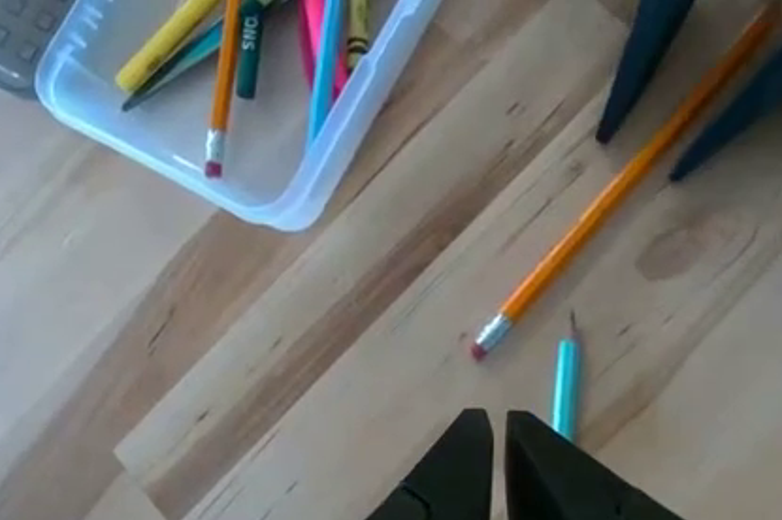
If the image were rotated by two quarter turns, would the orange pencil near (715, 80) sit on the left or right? Left.
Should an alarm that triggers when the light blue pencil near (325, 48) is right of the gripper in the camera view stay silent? Yes.
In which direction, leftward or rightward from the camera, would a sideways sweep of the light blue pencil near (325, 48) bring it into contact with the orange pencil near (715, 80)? Rightward.
